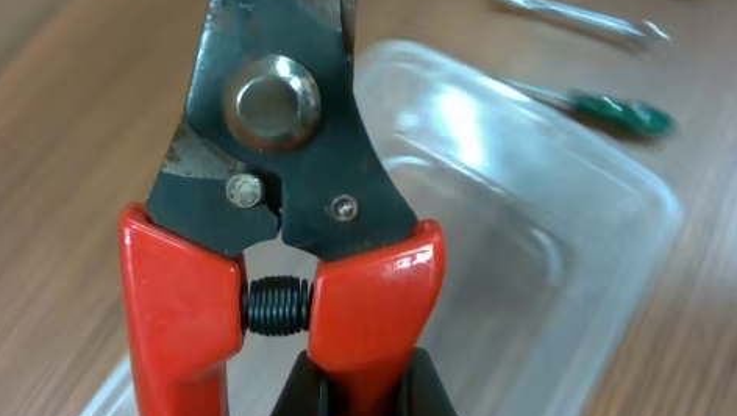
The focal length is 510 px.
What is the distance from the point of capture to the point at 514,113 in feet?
0.92

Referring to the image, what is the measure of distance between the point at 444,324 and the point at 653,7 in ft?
1.01

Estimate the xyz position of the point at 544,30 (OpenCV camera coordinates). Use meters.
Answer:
(0.141, -0.142, 0.402)

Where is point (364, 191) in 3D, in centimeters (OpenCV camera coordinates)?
(-0.1, -0.3, 8.1)

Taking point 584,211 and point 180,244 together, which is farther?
point 584,211

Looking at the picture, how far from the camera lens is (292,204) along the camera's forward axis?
0.08m

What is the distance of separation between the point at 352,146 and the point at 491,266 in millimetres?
286

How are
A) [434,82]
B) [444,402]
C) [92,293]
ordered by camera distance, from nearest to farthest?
[444,402] → [434,82] → [92,293]

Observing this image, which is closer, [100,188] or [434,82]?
[434,82]

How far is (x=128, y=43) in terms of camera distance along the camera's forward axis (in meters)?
0.42

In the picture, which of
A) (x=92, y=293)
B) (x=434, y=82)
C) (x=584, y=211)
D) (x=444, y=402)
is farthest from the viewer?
(x=92, y=293)

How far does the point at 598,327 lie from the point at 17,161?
446mm

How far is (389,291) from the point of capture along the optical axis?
3.28 inches

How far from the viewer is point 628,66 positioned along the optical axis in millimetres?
387

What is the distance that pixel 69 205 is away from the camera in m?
0.38

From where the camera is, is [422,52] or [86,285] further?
[86,285]

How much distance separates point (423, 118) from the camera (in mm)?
323

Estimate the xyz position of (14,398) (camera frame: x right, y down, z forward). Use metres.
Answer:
(-0.237, 0.127, 0.340)

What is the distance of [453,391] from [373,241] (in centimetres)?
27.1

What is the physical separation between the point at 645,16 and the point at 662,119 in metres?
0.10

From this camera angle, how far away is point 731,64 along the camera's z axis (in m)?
0.38

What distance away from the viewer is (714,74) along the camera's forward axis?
381 mm

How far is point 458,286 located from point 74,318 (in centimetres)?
26.8
